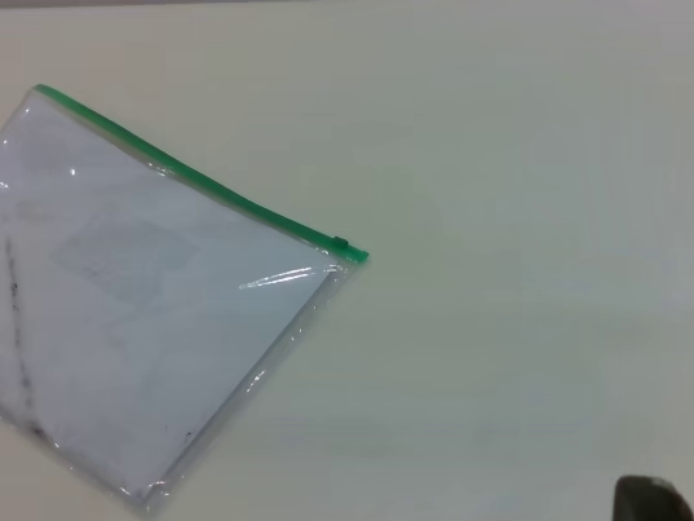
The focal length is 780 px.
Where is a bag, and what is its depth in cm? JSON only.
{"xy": [142, 325], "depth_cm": 56.6}
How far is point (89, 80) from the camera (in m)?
0.69
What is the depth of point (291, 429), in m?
0.52
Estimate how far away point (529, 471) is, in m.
0.50
